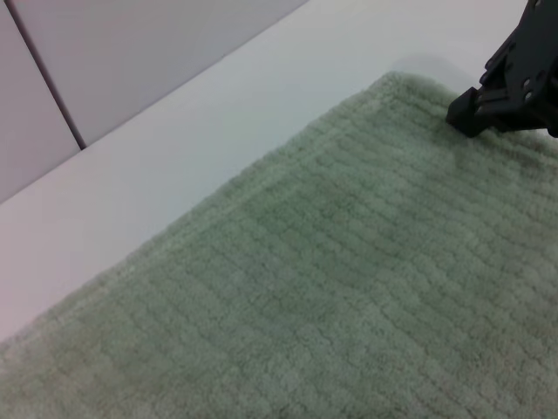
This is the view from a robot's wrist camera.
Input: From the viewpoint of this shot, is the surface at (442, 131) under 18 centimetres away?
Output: No.
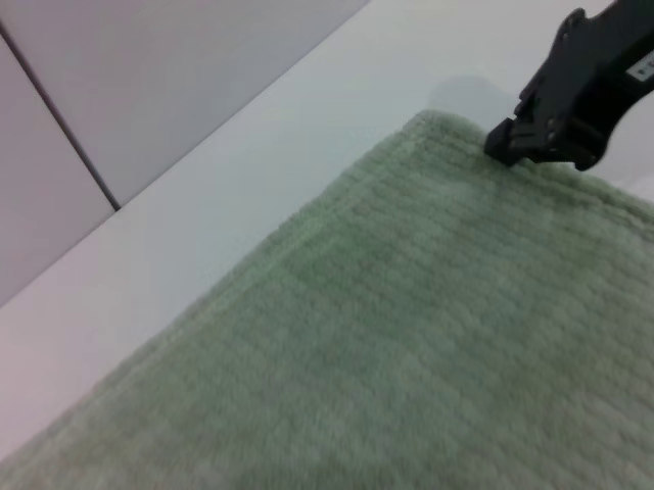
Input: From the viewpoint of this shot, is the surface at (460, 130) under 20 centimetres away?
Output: No.
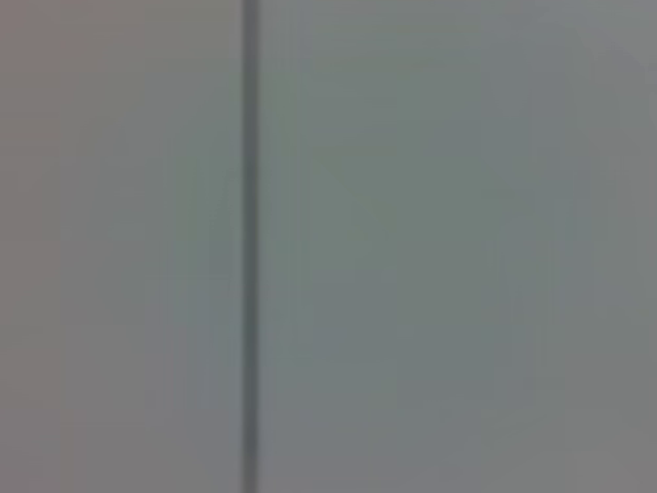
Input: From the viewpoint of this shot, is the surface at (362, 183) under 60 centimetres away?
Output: Yes.
